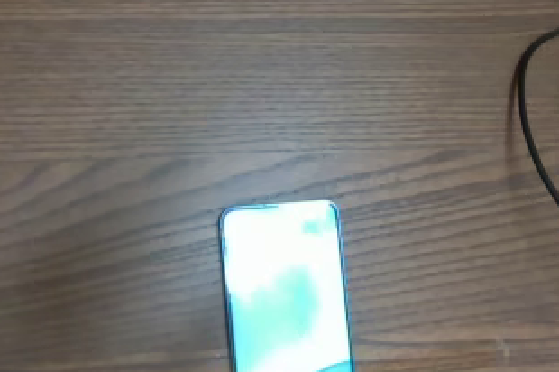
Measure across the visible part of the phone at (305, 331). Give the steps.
Real size ≈ 7.6 cm
Edge pixels: (229, 339), (349, 327)
Size in pixels = √((349 − 229)² + (339 − 327)²) = 121 px
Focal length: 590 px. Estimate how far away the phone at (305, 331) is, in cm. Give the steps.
Distance = focal length × real size ÷ size in pixels = 590 × 7.6 ÷ 121 = 37.1 cm
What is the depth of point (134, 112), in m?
0.37
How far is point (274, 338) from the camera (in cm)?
36.0
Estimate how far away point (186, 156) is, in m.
0.37
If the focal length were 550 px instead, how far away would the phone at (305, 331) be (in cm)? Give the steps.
Distance = focal length × real size ÷ size in pixels = 550 × 7.6 ÷ 121 = 34.5 cm
